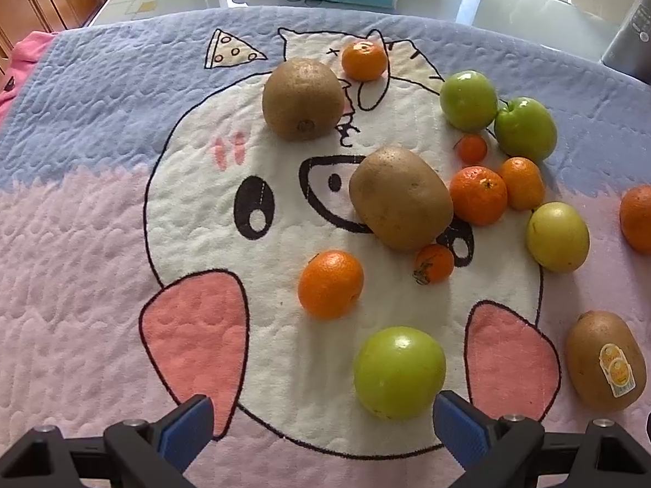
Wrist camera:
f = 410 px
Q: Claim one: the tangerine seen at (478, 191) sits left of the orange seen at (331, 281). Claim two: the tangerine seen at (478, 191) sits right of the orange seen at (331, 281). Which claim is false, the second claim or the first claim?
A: The first claim
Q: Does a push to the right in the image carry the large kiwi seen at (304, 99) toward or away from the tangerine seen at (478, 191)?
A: Toward
